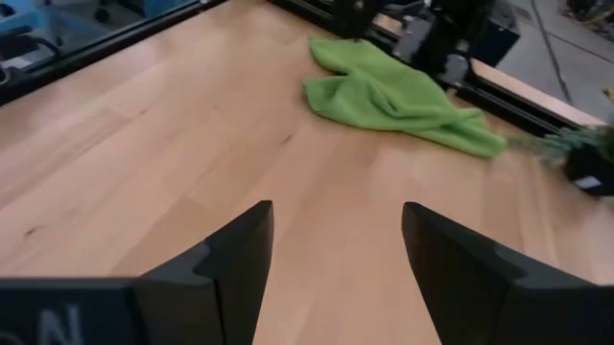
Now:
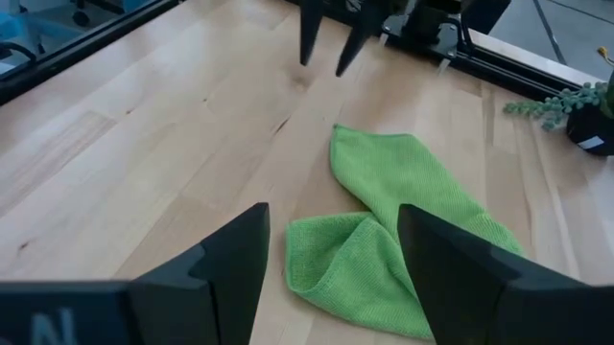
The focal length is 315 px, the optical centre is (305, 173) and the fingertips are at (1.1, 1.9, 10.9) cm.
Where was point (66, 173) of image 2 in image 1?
[78, 166]
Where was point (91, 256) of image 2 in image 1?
[95, 247]
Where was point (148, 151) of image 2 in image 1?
[157, 152]
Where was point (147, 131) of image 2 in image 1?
[158, 132]
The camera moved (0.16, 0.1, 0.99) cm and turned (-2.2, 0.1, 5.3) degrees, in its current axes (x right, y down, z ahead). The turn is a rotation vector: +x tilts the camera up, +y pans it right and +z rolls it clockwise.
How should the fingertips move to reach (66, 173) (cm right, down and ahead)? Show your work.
Match in image 1: (78, 166)
Lens distortion: small
Without the rotation = (78, 166) rotated by (2.2, -0.1, -5.3) degrees = (77, 175)
Disparity in x = 77 - 66 = 11 px
Pixels from centre = 77 - 305 = -228 px
Depth = (focal length · move right - pixels from centre · move ahead) / disparity = (315 · 0.16 - (-228) · 0.99) / 11 = (50.4 - (-225.72)) / 11 = 276.12 / 11 = 25.1 cm
Right of the camera ≈ -19.3 cm
Down from the camera ≈ 0.1 cm
From the fingertips = (right, down, depth) - fingertips = (-19.3, 0.1, 25.1) - (1.1, 1.9, 10.9) = (-20.4, -1.8, 14.2) cm
Would closing now pinch that exact spot? no
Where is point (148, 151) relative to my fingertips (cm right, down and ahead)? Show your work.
Match in image 1: (157, 152)
Lens distortion: small
Without the rotation = (157, 152) rotated by (2.2, -0.1, -5.3) degrees = (154, 154)
Disparity in x = 154 - 148 = 6 px, too small to triangulate
Depth ≈ 28.5 cm
Right of the camera ≈ -14.4 cm
Down from the camera ≈ -1.9 cm
From the fingertips = (right, down, depth) - fingertips = (-14.4, -1.9, 28.5) - (1.1, 1.9, 10.9) = (-15.5, -3.8, 17.6) cm
Would closing now pinch that exact spot? no
